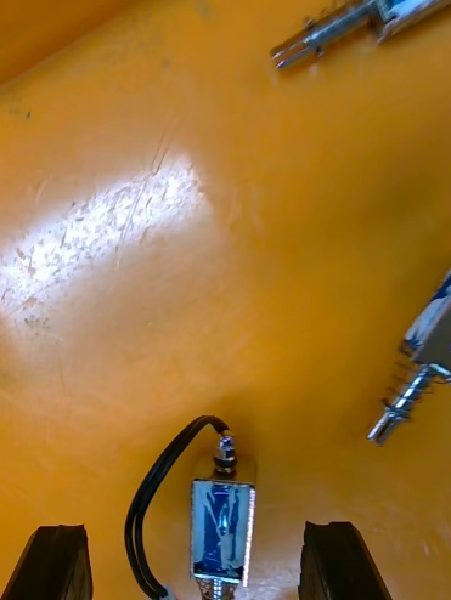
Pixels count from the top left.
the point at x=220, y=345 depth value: 127 mm
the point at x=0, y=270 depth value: 130 mm
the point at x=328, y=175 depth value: 120 mm
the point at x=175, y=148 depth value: 122 mm
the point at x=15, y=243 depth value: 129 mm
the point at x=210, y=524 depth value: 118 mm
